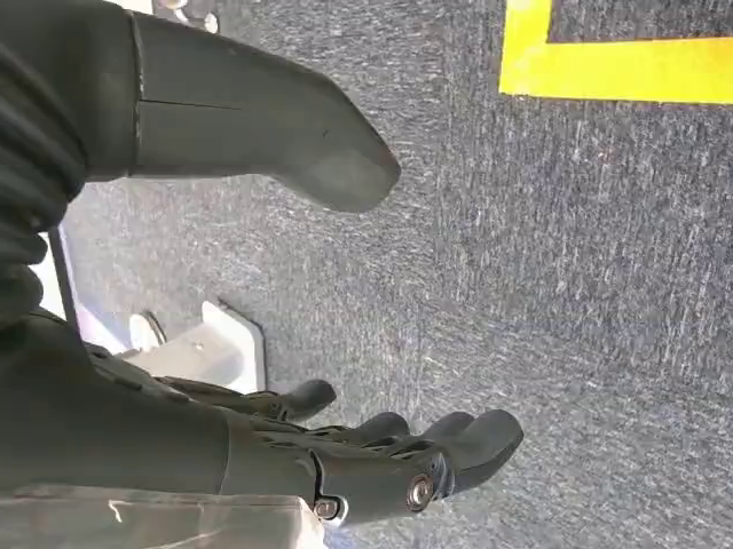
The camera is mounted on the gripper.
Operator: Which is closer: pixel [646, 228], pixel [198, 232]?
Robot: Pixel [646, 228].
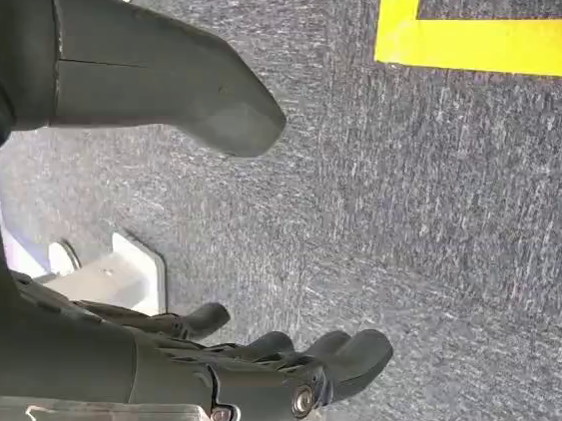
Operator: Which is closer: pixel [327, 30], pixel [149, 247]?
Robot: Pixel [327, 30].
